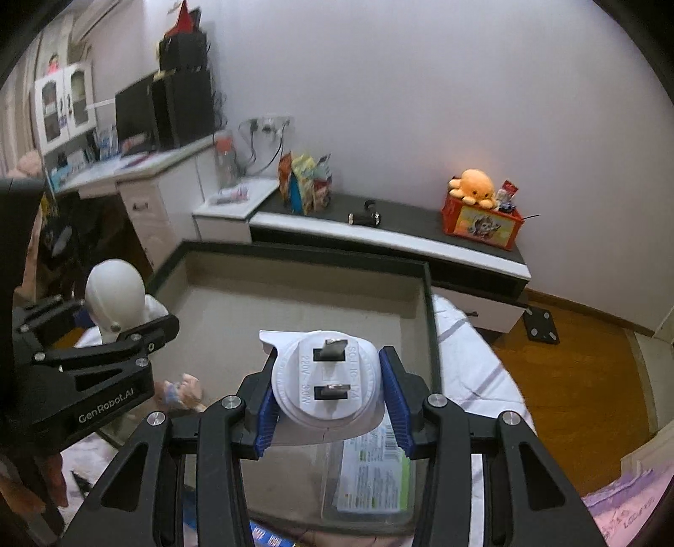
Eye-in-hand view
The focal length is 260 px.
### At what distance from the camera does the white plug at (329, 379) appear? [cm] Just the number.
8.4

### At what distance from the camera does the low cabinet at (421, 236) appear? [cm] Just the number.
94.3

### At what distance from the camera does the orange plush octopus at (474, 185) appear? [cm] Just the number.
81.4

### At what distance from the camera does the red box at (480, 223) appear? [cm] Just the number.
89.0

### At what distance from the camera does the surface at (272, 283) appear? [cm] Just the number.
28.7

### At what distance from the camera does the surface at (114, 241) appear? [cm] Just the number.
163.8

